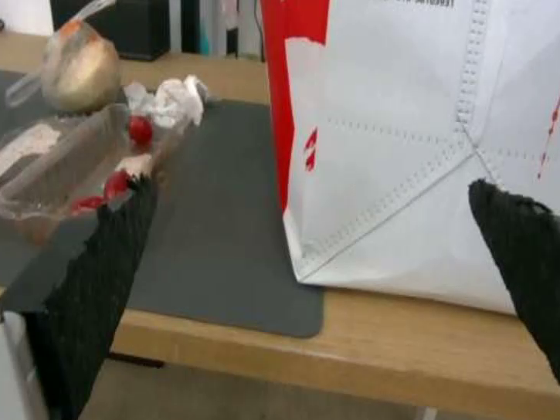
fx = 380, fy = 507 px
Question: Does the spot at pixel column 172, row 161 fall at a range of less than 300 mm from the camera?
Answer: No

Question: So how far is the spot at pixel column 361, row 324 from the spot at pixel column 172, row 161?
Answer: 258 mm

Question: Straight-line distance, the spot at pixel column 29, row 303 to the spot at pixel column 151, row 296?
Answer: 204 mm

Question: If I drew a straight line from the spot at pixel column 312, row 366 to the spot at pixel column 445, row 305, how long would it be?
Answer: 112 mm

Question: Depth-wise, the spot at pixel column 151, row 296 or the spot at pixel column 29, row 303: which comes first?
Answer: The spot at pixel column 29, row 303

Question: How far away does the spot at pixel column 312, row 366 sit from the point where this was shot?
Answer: 252 mm

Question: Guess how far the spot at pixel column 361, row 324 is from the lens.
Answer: 268 mm

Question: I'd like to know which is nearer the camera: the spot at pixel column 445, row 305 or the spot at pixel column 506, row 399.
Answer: The spot at pixel column 506, row 399

